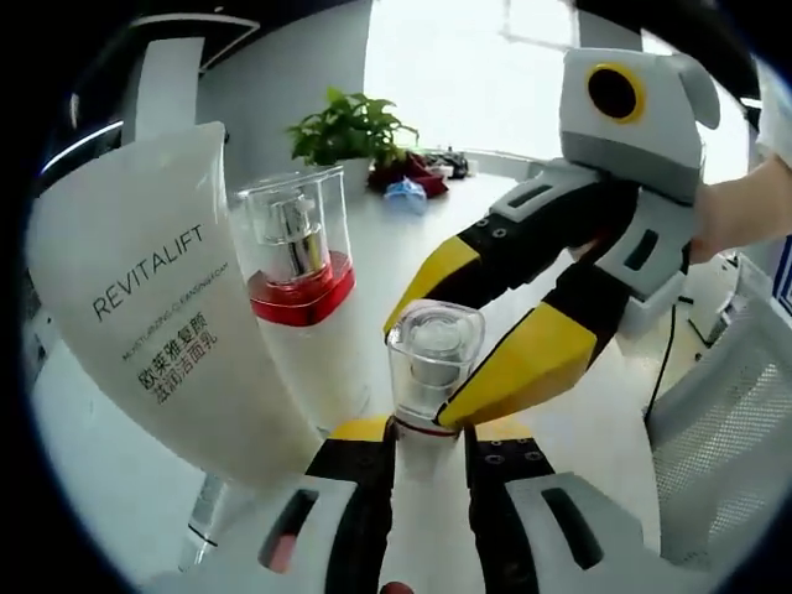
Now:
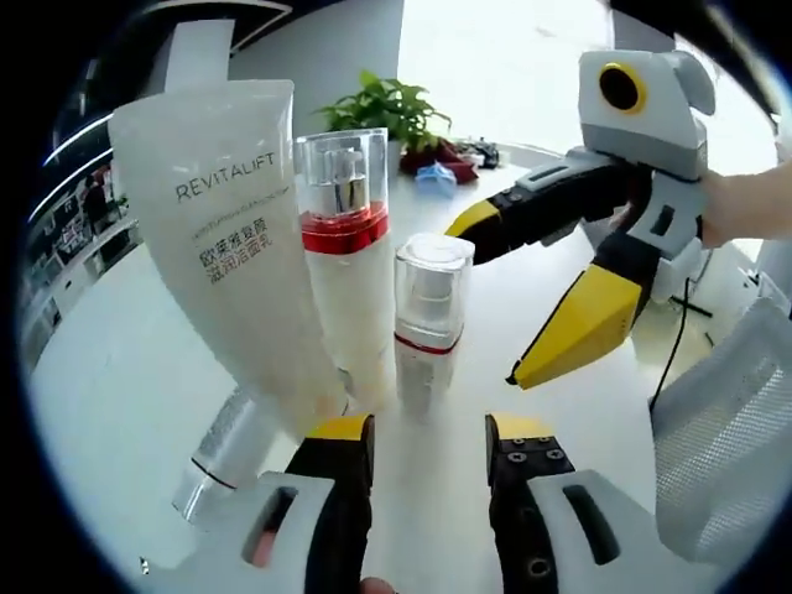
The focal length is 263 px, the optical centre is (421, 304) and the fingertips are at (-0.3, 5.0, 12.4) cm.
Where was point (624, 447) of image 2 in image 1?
[619, 453]
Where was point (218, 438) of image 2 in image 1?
[210, 505]
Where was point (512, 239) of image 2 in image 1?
[497, 284]
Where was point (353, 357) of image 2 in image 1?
[330, 418]
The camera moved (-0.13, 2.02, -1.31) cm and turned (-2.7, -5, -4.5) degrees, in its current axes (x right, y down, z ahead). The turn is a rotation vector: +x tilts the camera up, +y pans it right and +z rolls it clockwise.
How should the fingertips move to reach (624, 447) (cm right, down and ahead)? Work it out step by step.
Match in image 1: (619, 453)
Lens distortion: too large to triangulate
Depth by eye ~ 13.9 cm
Right of the camera ~ 16.3 cm
Down from the camera ~ 11.5 cm
From the fingertips = (right, down, depth) - fingertips = (16.3, 11.5, 13.9) - (-0.3, 5.0, 12.4) = (16.6, 6.5, 1.5) cm
Between the fingers? no
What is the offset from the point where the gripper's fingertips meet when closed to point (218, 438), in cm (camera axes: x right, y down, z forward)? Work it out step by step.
Match in image 1: (210, 505)
Lens distortion: too large to triangulate
Depth by eye ~ 10.9 cm
Right of the camera ~ -12.6 cm
Down from the camera ~ 8.3 cm
From the fingertips = (right, down, depth) - fingertips = (-12.6, 8.3, 10.9) - (-0.3, 5.0, 12.4) = (-12.3, 3.3, -1.5) cm
Between the fingers? no
